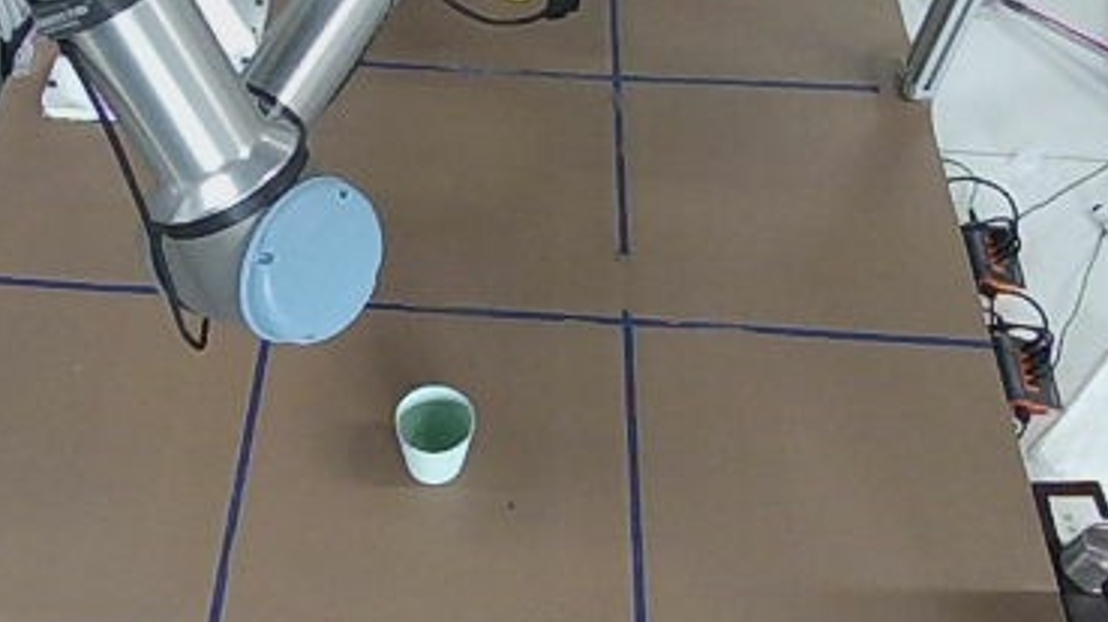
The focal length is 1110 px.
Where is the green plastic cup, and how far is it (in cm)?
(433, 422), 112.5 cm
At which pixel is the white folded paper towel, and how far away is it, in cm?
(1106, 431), 126.2 cm
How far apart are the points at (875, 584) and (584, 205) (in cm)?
54.1
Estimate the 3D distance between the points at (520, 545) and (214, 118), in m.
0.557
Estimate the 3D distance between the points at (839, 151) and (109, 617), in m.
1.022
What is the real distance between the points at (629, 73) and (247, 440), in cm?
72.2
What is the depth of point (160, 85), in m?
0.706
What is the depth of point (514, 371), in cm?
120.1
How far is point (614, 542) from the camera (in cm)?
108.7
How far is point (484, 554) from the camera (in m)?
1.081
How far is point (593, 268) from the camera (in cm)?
128.4
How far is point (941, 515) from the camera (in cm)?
110.3
